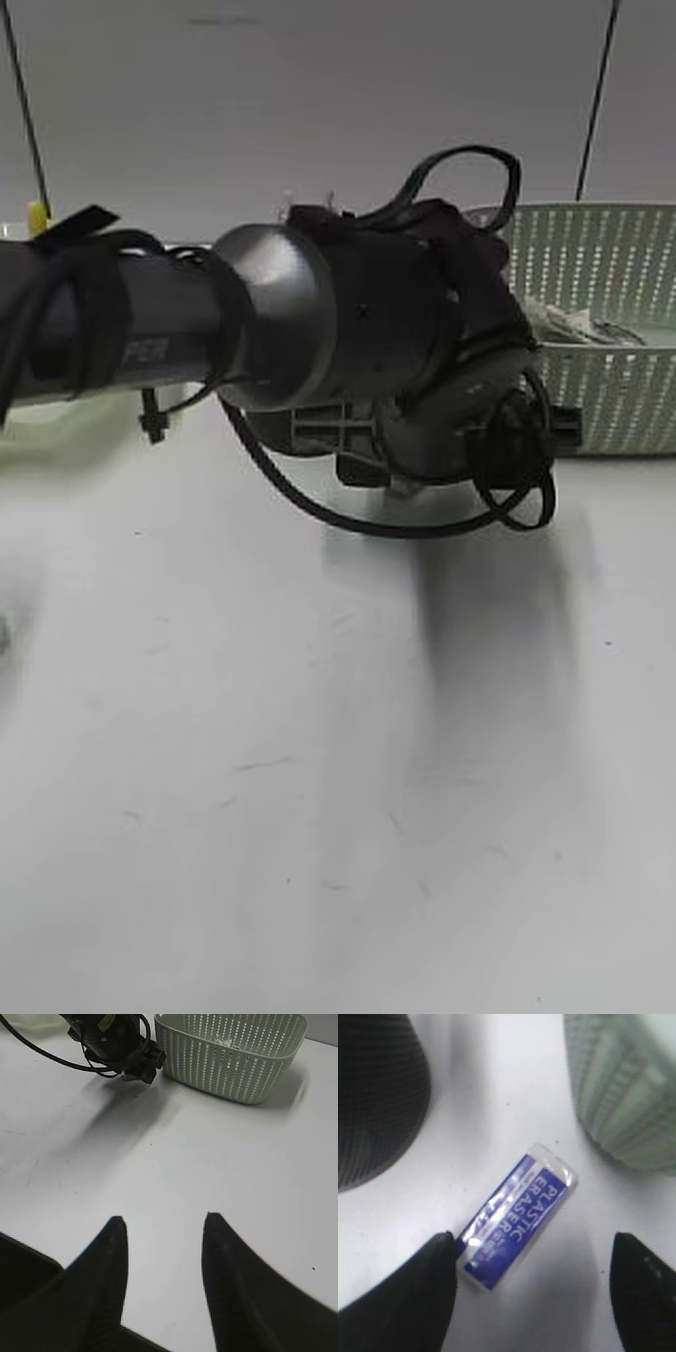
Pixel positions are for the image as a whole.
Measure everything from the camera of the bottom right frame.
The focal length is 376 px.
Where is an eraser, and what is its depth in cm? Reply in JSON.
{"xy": [518, 1214], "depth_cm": 13.2}
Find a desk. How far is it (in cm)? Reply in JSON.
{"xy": [509, 1096], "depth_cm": 14.6}
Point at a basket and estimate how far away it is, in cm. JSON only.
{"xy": [647, 1104], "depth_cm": 6.4}
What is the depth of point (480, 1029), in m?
0.15
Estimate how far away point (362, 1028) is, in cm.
8.2
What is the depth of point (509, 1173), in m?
0.14
